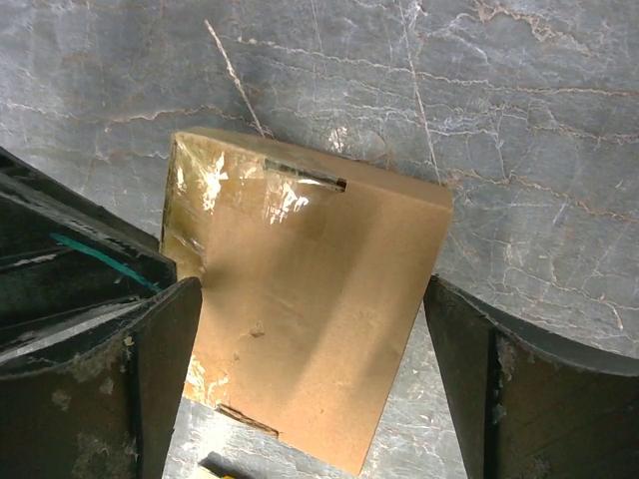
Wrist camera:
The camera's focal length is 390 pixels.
- Looking at this frame, how far are the fingertips from the box at (312,246) (inches)?
= 0.8
